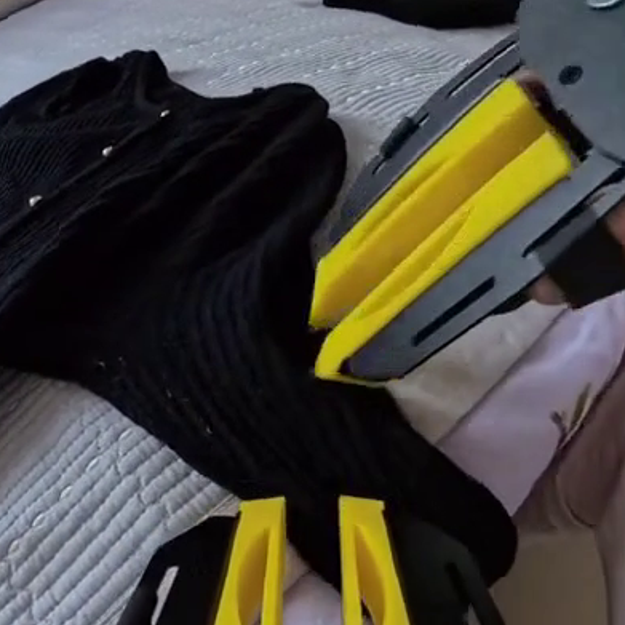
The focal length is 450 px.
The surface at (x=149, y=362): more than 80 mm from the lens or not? Yes
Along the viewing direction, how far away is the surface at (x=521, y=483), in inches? Around 7.4 in
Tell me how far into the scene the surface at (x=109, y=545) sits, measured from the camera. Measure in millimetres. Around 155 mm
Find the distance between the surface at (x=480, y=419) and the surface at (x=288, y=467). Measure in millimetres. Around 93 mm
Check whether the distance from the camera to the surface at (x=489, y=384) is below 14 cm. No
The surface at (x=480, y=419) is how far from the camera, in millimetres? Around 196 mm
